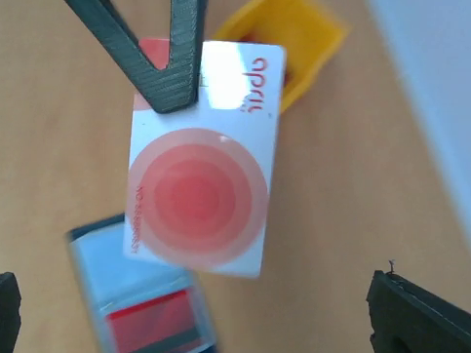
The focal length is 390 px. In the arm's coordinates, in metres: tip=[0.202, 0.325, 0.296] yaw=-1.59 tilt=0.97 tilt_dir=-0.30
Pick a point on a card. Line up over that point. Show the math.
Card: at (200, 166)
Where the gripper would land: (74, 332)
Offset right in the image: about 0.009 m
Offset up in the image: about 0.044 m
Image right, in the arm's axes = (cos(yaw), sin(yaw)) = (cos(-1.59), sin(-1.59)) = (-0.019, -1.000)
Image up, in the arm's axes = (-sin(yaw), cos(yaw)) = (1.000, -0.019)
Move = offset right * image right + offset up * image up = 0.009 * (-0.019, -1.000) + 0.044 * (1.000, -0.019) = (0.044, -0.010) m
New position = tip + move = (0.202, 0.325) + (0.044, -0.010) = (0.246, 0.315) m
Length of the move = sqrt(0.044^2 + (-0.010)^2) = 0.045 m
Lined up to begin with (within 0.02 m)? 0.045 >= 0.02, so no
